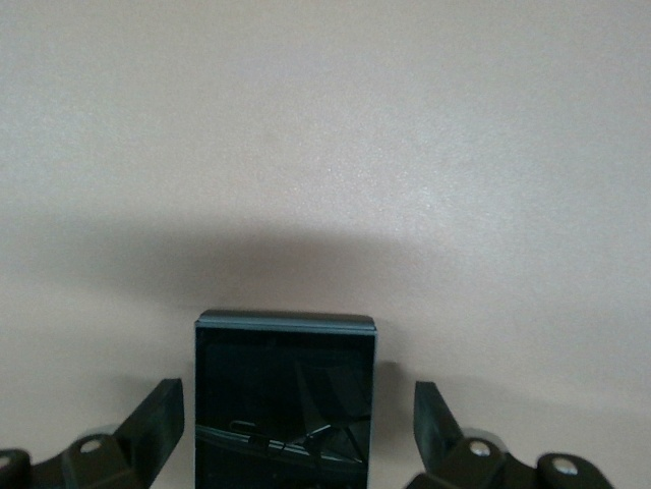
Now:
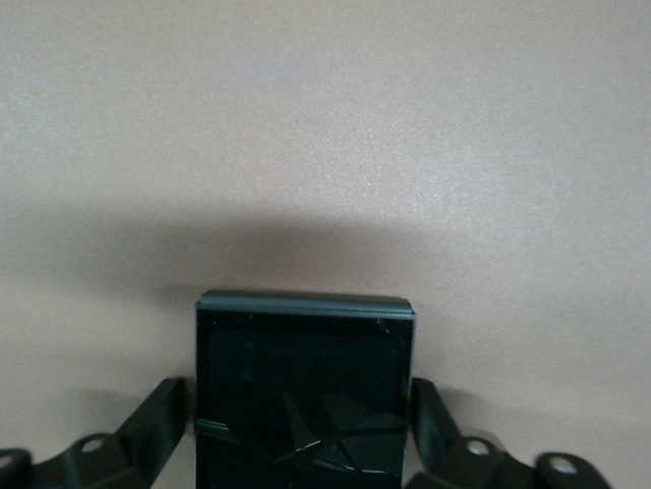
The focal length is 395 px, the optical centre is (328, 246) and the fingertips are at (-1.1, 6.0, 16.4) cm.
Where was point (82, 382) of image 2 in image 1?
[98, 366]
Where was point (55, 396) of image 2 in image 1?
[74, 378]
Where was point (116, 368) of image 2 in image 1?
[129, 356]
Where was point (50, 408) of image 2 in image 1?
[69, 388]
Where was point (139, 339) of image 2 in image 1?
[150, 333]
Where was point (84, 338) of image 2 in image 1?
[101, 330]
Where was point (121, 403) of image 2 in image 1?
[134, 386]
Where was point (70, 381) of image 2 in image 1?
[86, 365]
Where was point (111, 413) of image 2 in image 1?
[125, 394]
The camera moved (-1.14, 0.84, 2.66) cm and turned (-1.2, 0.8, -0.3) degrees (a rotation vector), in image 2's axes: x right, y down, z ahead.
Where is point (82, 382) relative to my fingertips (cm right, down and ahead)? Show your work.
Same point in image 1: (98, 366)
Lens distortion: too large to triangulate
Depth by eye ≈ 14.5 cm
Right of the camera = (x - centre x) * depth / focal length = (82 - 328) * 14.5 / 395 = -9.0 cm
Down from the camera = (y - centre y) * depth / focal length = (382 - 246) * 14.5 / 395 = 5.0 cm
From the fingertips = (right, down, depth) - fingertips = (-9.0, 5.0, 14.5) - (-1.1, 6.0, 16.4) = (-7.9, -1.0, -1.9) cm
Would closing now pinch that exact spot? no
